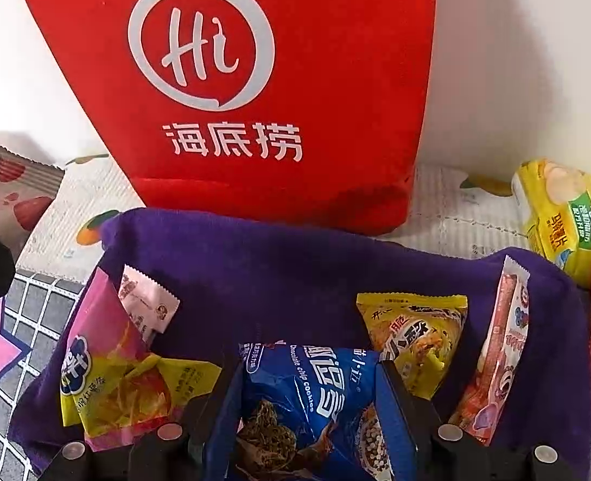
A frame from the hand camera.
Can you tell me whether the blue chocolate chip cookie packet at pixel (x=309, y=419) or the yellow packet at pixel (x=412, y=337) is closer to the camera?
the blue chocolate chip cookie packet
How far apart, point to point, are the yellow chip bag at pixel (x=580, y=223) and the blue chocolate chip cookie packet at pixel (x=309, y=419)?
~227mm
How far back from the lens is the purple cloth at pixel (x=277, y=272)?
~218mm
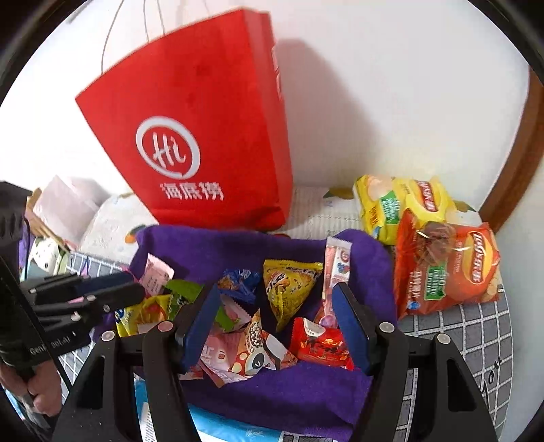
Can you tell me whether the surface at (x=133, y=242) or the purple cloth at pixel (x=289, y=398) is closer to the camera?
the purple cloth at pixel (x=289, y=398)
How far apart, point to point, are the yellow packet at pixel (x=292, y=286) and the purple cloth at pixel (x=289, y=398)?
~124mm
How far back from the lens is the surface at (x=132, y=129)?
~165mm
